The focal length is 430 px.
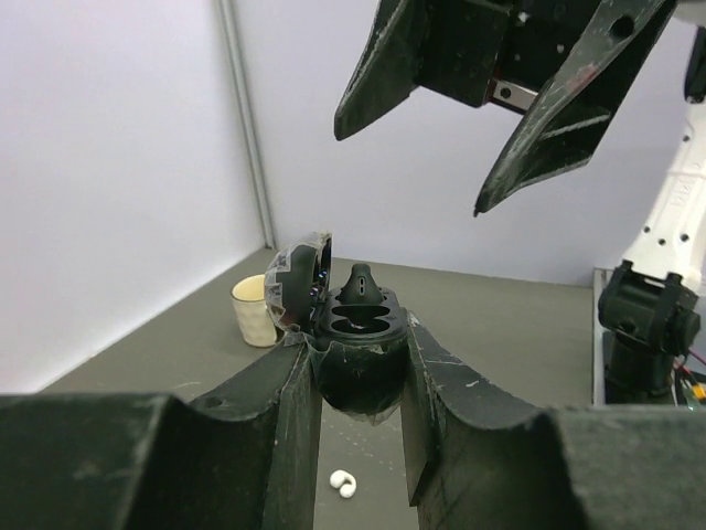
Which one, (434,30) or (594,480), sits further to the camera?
(434,30)

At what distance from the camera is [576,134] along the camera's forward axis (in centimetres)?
20.2

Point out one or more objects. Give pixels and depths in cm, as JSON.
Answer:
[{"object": "open black charging case", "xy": [355, 373], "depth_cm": 10.2}]

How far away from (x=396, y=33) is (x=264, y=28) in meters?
0.795

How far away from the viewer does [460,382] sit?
87mm

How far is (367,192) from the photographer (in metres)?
0.919

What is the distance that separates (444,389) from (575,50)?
0.149 meters

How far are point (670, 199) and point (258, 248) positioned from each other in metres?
0.844

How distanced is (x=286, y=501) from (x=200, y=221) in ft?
2.937

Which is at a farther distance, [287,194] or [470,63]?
[287,194]

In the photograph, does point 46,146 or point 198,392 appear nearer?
point 198,392

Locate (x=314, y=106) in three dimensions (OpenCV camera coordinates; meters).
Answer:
(-0.090, -0.329, 0.890)

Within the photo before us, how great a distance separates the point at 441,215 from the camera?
0.865 m

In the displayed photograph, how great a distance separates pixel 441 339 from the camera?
64.5 centimetres

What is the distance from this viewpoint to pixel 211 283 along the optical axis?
893mm

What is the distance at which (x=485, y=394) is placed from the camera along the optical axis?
0.080 meters

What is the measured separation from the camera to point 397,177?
87.3 centimetres

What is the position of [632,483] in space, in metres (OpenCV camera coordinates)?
(0.019, 0.015, 0.030)
